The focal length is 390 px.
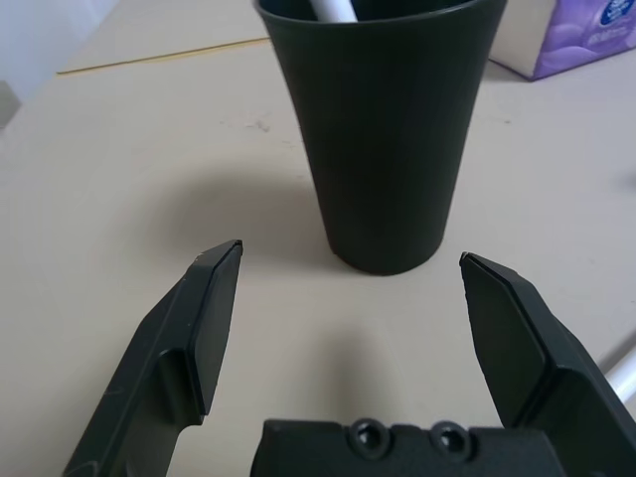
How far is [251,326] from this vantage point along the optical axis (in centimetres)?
20.9

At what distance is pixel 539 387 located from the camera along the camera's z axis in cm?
8.1

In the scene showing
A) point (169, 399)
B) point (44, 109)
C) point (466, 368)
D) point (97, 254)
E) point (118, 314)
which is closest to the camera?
point (169, 399)

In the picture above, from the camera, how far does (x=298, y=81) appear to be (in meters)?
0.139

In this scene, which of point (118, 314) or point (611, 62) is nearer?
point (118, 314)

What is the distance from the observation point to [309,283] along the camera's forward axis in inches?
8.76

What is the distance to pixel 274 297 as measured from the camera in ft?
0.720

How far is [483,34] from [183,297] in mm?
119

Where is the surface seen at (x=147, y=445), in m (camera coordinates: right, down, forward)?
(-0.031, 0.038, 0.072)

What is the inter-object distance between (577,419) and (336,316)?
13.4 cm

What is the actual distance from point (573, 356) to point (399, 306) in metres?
0.123

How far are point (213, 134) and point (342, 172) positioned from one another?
0.748 feet

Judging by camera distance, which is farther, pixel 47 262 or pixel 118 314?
pixel 47 262

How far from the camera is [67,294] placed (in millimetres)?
250

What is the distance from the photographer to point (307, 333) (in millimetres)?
200

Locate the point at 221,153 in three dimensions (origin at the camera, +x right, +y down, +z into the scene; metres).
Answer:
(-0.080, -0.074, 0.329)

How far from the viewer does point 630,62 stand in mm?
314
